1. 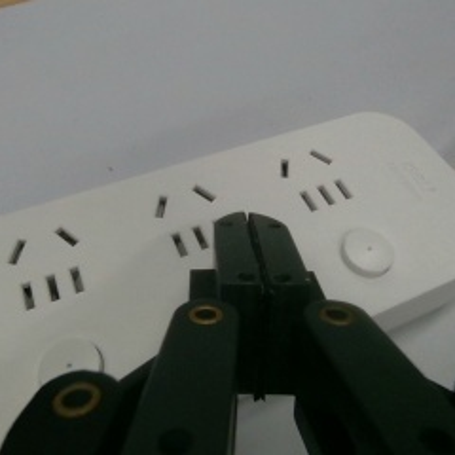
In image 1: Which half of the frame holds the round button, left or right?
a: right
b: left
a

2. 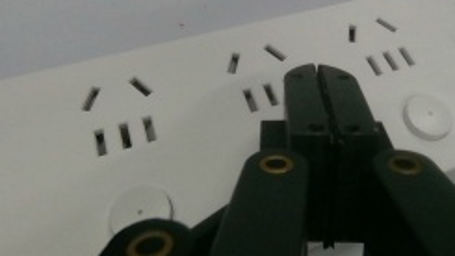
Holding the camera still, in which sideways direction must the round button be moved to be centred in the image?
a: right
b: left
b

